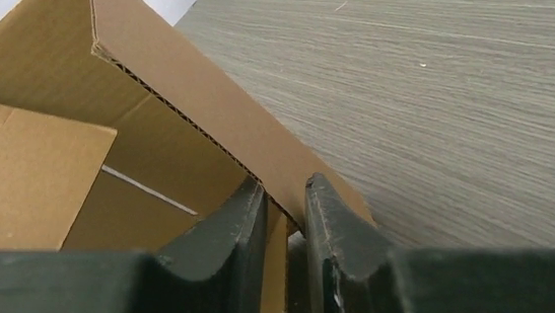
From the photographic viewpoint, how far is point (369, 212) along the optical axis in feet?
0.737

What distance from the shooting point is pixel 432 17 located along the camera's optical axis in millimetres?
304

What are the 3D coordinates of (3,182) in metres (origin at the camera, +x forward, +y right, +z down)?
(0.132, -0.081, 0.008)

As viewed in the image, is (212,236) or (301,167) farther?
(301,167)

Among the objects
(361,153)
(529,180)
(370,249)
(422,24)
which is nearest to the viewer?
(370,249)

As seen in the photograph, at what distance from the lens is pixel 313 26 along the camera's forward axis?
0.392 meters

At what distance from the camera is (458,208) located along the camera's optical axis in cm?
21.3

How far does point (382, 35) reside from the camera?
1.069 ft

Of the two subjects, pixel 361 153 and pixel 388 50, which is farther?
pixel 388 50

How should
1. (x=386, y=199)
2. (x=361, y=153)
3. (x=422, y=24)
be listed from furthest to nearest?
(x=422, y=24) → (x=361, y=153) → (x=386, y=199)

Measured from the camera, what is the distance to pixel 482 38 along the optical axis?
26.5 cm

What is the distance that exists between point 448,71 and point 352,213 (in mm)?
196

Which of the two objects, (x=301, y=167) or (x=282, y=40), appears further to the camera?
(x=282, y=40)

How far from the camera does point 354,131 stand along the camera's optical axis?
0.934 ft

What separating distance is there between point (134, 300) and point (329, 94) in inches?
11.64

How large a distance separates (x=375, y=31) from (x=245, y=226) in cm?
27.6

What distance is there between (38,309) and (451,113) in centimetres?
24.7

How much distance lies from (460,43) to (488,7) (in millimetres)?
33

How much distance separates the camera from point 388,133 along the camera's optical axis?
0.877 feet

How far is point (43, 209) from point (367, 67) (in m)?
0.240

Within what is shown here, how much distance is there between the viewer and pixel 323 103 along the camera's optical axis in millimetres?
320

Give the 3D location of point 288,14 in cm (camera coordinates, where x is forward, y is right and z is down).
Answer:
(43.3, 1.1, -14.3)

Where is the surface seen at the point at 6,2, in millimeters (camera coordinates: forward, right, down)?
(562, -350, -199)
